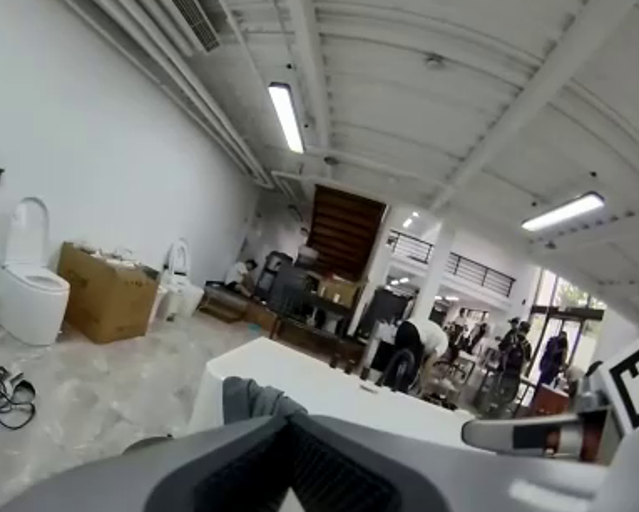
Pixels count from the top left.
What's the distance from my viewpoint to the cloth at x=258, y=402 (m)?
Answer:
Roughly 0.73 m
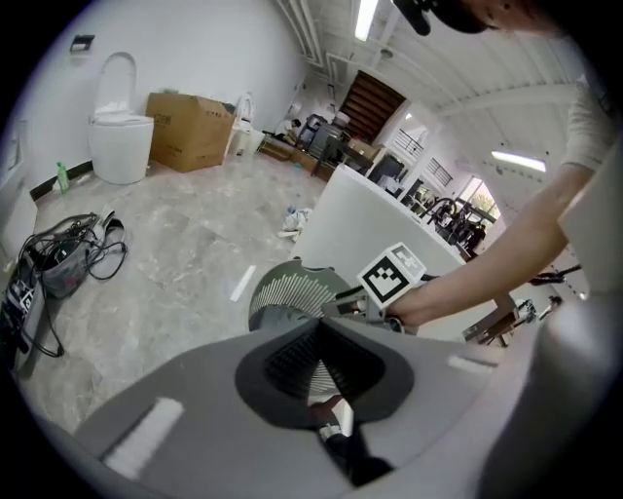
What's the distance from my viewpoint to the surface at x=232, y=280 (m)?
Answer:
Roughly 0.59 m
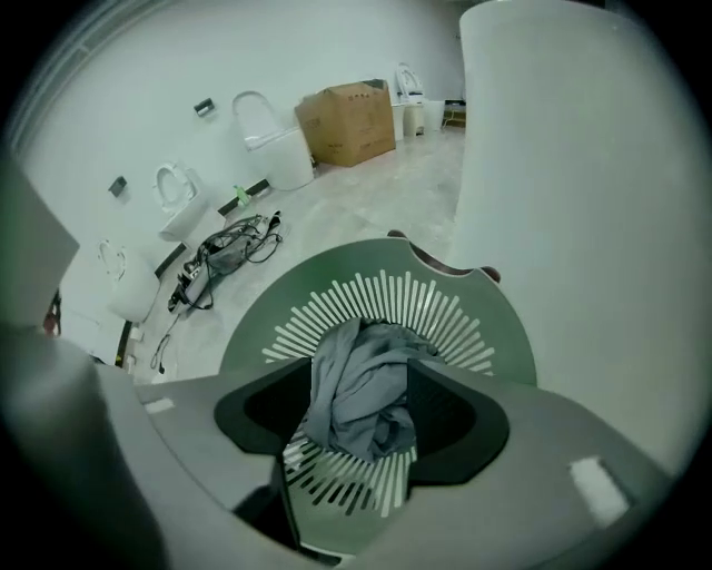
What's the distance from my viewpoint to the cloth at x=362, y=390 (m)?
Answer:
Roughly 0.22 m
